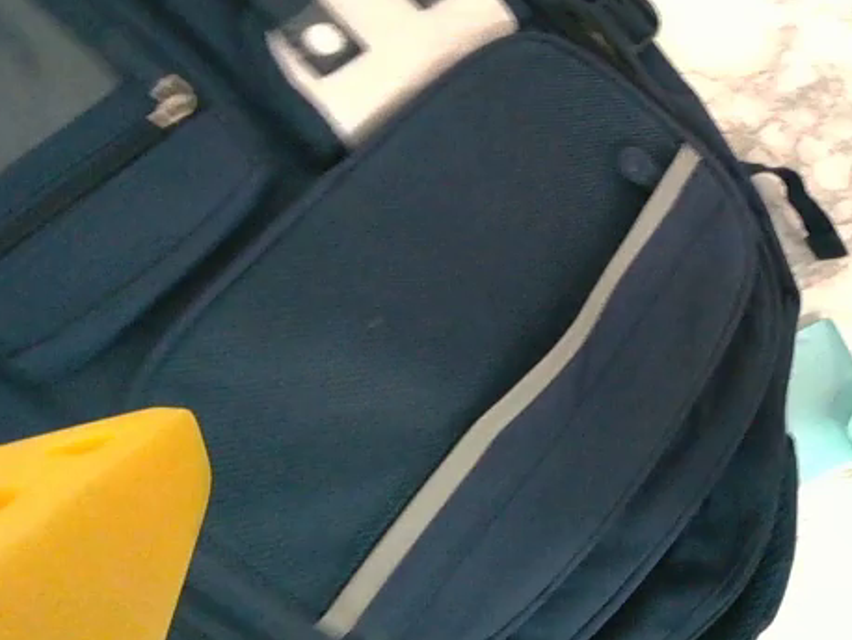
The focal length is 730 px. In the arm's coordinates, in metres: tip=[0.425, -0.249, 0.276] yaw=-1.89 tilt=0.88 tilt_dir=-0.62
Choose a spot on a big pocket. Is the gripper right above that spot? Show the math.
Big pocket: at (501, 400)
Where the gripper would land: (376, 463)
Error right in the picture ≈ 0.042 m
Error up in the picture ≈ 0.022 m
Picture right, in the arm's axes = (cos(yaw), sin(yaw)) = (cos(-1.89), sin(-1.89)) = (-0.314, -0.949)
Picture up, in the arm's axes = (-sin(yaw), cos(yaw)) = (0.949, -0.314)
Move = error right × picture right + error up × picture up = 0.042 × (-0.314, -0.949) + 0.022 × (0.949, -0.314) = (0.008, -0.047) m
Target = tip + move = (0.425, -0.249) + (0.008, -0.047) = (0.433, -0.296) m
Distance to move = √(0.008² + (-0.047)²) = 0.048 m
Lined up (within 0.02 m)? 0.048 ≥ 0.02, so no
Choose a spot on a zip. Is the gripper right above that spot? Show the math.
Zip: at (53, 183)
Where the gripper would land: (376, 463)
Error right in the picture ≈ -0.123 m
Error up in the picture ≈ 0.096 m
Picture right, in the arm's axes = (cos(yaw), sin(yaw)) = (cos(-1.89), sin(-1.89)) = (-0.314, -0.949)
Picture up, in the arm's axes = (-sin(yaw), cos(yaw)) = (0.949, -0.314)
Move = error right × picture right + error up × picture up = -0.123 × (-0.314, -0.949) + 0.096 × (0.949, -0.314) = (0.130, 0.087) m
Target = tip + move = (0.425, -0.249) + (0.130, 0.087) = (0.555, -0.162) m
Distance to move = √(0.130² + 0.087²) = 0.156 m
Lined up (within 0.02 m)? 0.156 ≥ 0.02, so no
